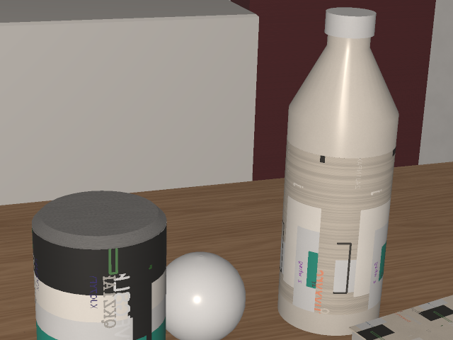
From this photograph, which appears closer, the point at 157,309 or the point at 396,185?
the point at 157,309

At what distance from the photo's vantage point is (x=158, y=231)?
443 millimetres

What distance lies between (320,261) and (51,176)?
2.956 feet

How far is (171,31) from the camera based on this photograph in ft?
4.589

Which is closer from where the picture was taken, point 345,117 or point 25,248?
point 345,117

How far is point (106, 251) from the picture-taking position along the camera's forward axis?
0.426 metres

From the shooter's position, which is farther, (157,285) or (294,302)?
(294,302)

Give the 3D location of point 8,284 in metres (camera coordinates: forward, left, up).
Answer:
(0.642, 0.152, -0.080)

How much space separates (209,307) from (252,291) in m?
0.103

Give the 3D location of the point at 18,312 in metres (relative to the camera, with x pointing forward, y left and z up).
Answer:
(0.606, 0.137, -0.093)

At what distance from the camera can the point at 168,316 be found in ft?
1.811

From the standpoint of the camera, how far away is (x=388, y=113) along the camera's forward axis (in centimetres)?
55.3

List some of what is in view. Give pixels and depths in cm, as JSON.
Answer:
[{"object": "bottle", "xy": [337, 183], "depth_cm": 55.4}]

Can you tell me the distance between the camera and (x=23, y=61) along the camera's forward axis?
1.339 m

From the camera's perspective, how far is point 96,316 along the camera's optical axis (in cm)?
43.7

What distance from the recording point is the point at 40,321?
0.455 m

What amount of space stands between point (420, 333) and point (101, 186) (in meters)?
0.931

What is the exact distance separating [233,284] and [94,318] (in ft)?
0.443
